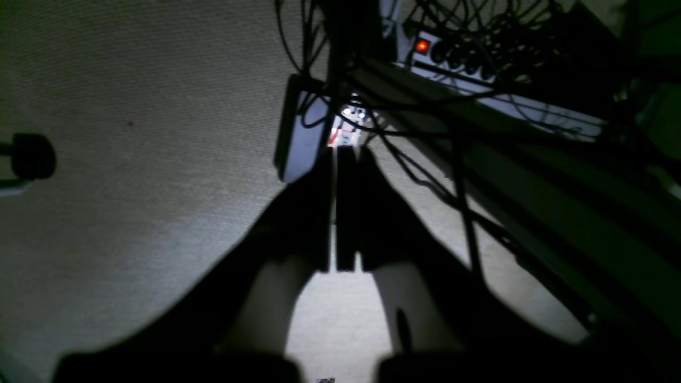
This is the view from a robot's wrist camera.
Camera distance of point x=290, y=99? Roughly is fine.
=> Around 56 cm
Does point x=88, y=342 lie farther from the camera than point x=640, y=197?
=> Yes
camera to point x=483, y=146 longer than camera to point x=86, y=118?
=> No
